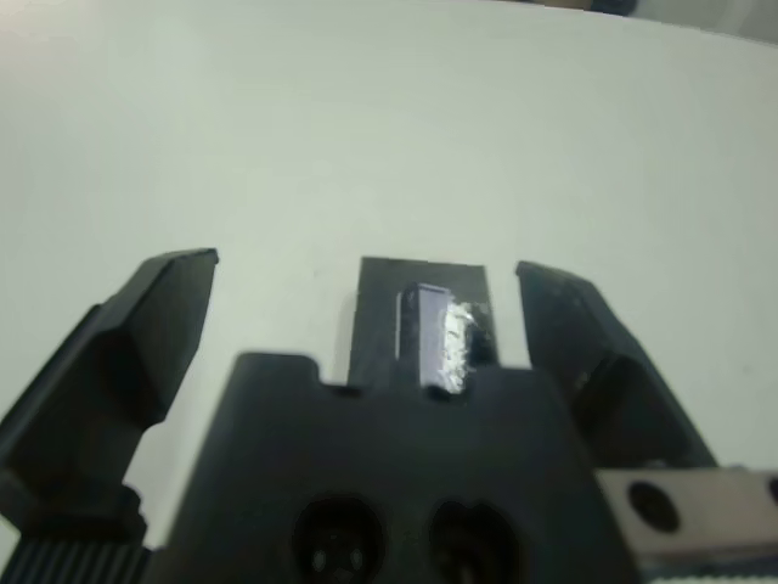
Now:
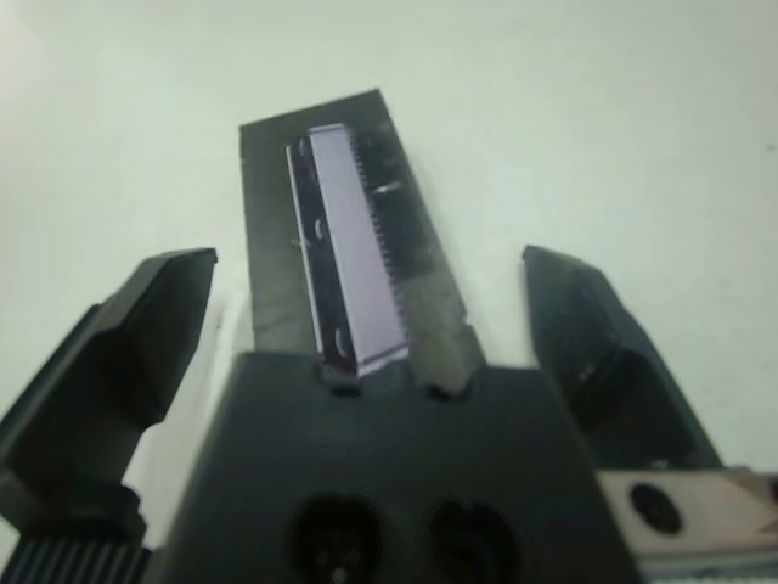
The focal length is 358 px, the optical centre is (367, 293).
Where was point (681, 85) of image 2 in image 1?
[661, 306]
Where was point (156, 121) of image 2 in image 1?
[241, 204]
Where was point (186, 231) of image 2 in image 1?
[249, 315]
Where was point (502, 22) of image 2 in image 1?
[535, 209]
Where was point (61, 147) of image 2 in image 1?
[150, 199]
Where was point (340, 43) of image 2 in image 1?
[406, 185]
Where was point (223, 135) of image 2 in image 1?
[295, 236]
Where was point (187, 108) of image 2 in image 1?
[270, 202]
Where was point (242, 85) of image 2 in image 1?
[320, 196]
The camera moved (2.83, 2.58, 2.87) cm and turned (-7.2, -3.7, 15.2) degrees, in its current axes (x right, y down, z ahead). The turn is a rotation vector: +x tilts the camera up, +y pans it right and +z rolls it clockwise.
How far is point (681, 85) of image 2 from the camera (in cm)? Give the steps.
Same point in image 1: (661, 306)
Lens distortion: too large to triangulate
Depth ≈ 13.5 cm
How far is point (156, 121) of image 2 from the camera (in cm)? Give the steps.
Same point in image 1: (241, 204)
Lens distortion: small
Without the rotation = (241, 204) rotated by (7.2, 3.7, -15.2) degrees = (238, 192)
Parallax in x = 238 − 156 = 82 px
Pixels from centre = 238 − 367 = -129 px
Depth = (focal length × move right − pixels from centre × move ahead) / parallax = (358 × 2.83 − (-129) × 2.87) / 82 = (1013.14 − (-370.23)) / 82 = 1383.37 / 82 = 16.9 cm
